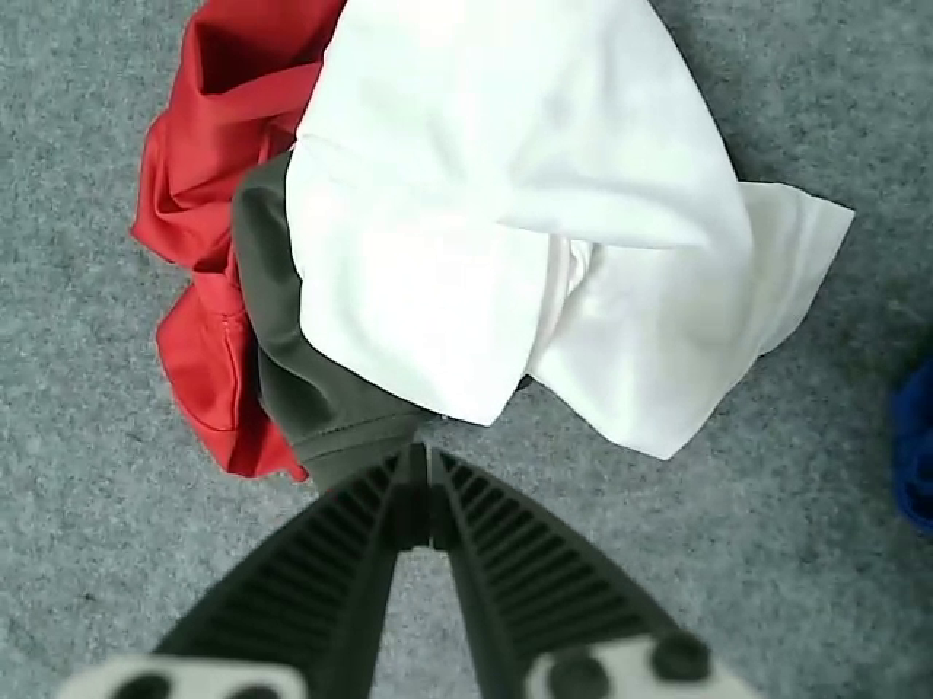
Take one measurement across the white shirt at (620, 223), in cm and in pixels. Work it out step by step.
Physical size ≈ 20.1 cm
Endpoints: (290, 162), (829, 262)
Apparent size = sqrt((829 - 290)^2 + (262 - 162)^2) = 548 px
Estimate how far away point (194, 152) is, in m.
0.247
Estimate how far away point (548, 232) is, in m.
0.190
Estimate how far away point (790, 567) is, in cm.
26.1
